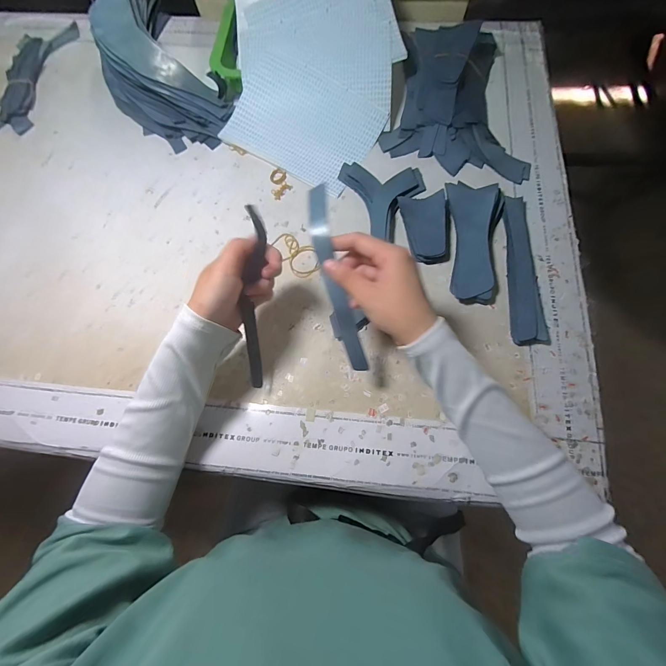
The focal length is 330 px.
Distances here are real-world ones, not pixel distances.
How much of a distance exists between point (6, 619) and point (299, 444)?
23.4 centimetres

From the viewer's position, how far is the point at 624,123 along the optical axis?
1.63m

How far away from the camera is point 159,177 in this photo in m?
0.48

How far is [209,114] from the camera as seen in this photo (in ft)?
1.60

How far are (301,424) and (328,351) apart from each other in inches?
3.39

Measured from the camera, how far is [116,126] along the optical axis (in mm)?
511

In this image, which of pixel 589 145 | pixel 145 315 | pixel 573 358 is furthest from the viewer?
pixel 589 145

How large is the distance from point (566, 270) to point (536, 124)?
23.5cm

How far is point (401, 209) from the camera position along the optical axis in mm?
436

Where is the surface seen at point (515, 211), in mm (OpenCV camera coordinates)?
(233, -154, 420)

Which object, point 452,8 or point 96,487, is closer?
point 96,487

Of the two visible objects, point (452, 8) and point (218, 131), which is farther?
point (452, 8)

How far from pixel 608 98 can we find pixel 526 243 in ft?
6.77

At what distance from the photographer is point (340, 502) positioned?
0.43 metres

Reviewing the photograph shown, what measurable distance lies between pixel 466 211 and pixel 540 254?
104mm

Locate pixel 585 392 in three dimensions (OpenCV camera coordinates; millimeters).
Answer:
(270, 63, 353)

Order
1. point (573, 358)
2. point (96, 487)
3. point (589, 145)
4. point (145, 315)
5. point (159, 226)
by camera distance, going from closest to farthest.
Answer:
1. point (96, 487)
2. point (573, 358)
3. point (145, 315)
4. point (159, 226)
5. point (589, 145)

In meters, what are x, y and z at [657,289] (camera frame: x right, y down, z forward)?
(1.359, -0.183, 1.382)

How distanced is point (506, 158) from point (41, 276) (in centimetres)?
64.0

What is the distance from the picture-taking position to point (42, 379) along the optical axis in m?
0.39

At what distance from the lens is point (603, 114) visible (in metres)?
1.70

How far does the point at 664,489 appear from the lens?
1.27 meters

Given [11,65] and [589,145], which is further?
[589,145]
